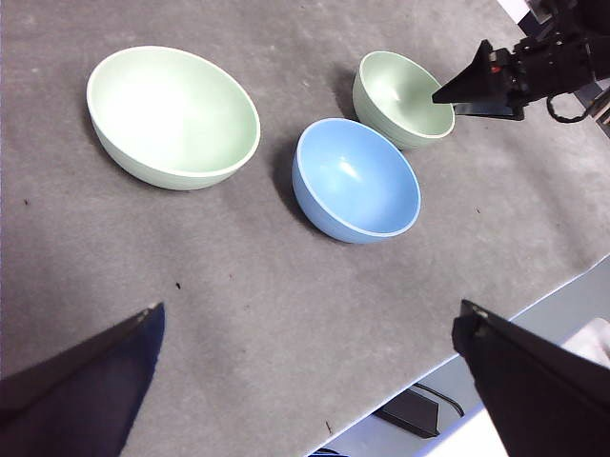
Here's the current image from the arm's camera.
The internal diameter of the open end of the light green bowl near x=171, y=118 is 5 in.
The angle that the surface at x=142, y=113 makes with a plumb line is 51 deg.
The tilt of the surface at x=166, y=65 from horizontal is 61 deg.
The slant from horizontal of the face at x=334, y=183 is 12 deg.
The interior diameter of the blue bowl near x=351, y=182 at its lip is 5 in.
